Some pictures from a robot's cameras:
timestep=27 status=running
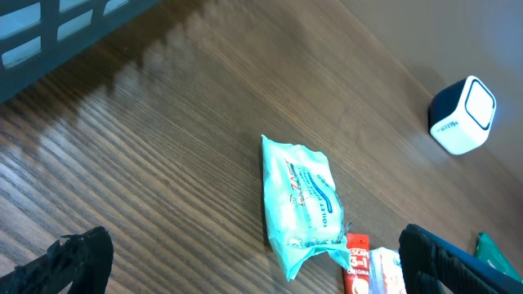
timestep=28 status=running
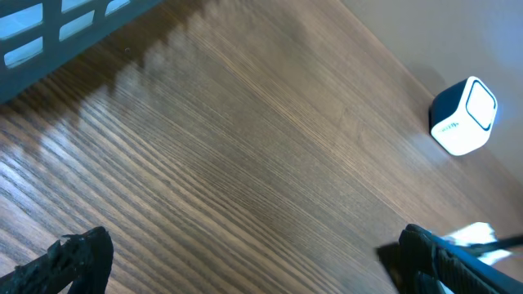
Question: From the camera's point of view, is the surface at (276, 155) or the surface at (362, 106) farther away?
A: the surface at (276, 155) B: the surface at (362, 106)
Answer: B

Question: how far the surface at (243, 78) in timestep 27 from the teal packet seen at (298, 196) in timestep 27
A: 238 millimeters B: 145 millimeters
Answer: B

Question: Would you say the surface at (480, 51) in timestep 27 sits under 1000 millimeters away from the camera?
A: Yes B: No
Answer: A

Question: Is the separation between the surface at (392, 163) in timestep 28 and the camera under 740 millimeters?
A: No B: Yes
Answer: B

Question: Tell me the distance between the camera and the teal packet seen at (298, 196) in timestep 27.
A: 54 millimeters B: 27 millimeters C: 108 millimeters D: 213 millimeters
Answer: D

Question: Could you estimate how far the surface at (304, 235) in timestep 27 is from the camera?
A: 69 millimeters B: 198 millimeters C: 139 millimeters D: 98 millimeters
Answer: B

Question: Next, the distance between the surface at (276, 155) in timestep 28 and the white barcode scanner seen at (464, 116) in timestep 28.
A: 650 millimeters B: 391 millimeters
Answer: B

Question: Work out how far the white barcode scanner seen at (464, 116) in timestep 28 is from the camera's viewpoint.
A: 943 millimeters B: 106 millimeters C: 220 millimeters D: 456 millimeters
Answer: D

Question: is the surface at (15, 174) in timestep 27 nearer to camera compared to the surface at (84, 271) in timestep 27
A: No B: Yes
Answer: A

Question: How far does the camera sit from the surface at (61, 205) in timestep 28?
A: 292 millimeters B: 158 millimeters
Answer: B

